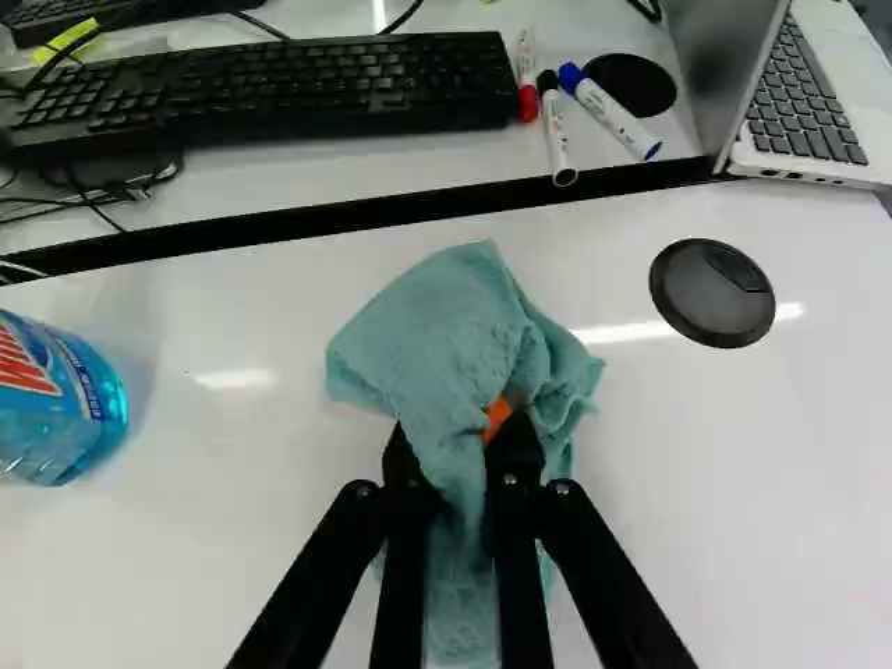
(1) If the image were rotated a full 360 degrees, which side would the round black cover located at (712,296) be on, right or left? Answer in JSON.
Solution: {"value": "right"}
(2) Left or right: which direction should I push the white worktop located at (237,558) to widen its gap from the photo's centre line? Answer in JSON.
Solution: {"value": "left"}
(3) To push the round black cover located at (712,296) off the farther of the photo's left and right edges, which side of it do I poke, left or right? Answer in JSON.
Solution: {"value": "right"}
